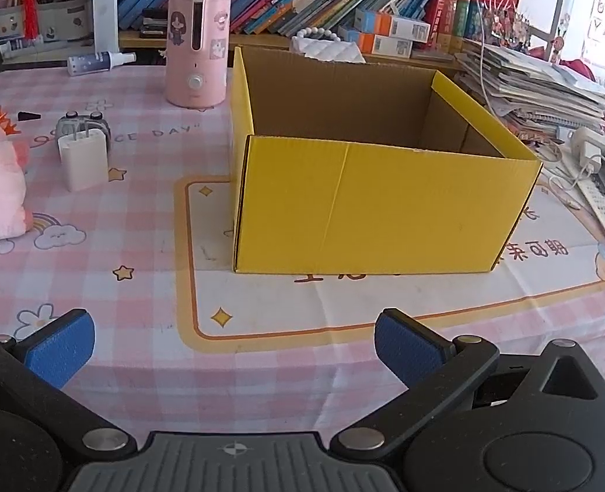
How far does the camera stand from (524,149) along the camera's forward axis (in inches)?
13.05

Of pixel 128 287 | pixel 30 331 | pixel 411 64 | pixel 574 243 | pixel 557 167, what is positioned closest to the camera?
pixel 30 331

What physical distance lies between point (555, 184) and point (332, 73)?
377 mm

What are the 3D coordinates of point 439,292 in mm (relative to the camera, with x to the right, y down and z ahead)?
(117, 40, 358)

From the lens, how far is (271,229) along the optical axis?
31.1cm

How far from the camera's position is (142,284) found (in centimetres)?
30.8

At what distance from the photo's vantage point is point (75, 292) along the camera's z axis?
0.287 meters

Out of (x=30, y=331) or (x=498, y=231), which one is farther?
(x=498, y=231)

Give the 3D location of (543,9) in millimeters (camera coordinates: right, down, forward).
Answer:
(725, -641, 976)

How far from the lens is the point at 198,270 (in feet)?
1.082

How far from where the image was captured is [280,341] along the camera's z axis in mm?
294

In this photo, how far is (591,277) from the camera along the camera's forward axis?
1.350 feet

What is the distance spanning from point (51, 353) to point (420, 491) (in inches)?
3.49

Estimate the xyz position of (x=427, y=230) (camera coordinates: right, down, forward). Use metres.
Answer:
(0.099, -0.011, 0.335)

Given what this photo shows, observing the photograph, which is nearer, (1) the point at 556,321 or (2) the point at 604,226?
(1) the point at 556,321

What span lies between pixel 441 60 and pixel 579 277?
1.975 feet

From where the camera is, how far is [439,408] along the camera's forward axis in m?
0.070

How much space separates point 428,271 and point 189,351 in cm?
21.1

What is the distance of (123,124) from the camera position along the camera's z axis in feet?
1.610

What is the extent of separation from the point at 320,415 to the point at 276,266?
0.391 feet

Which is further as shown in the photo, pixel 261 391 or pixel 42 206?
pixel 42 206

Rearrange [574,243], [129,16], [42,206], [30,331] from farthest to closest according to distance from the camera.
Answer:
[129,16], [574,243], [42,206], [30,331]

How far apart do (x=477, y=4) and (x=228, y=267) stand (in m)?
0.867
